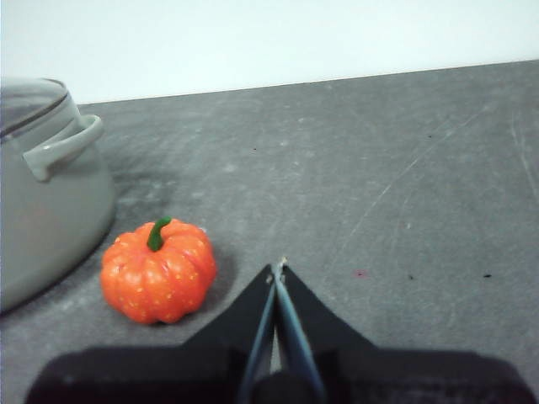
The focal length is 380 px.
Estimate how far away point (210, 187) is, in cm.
44.3
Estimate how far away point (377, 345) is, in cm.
23.9
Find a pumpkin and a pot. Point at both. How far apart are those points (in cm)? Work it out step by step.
Pumpkin: at (160, 269), depth: about 25.8 cm
Pot: at (59, 198), depth: about 30.2 cm
Gap in the image plane: about 10.5 cm
Depth gap = 30.2 - 25.8 = 4.4 cm
Distance = sqrt(gap in the image plane^2 + depth gap^2) = sqrt(10.5^2 + 4.4^2) = 11.4 cm
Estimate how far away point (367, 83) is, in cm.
68.2
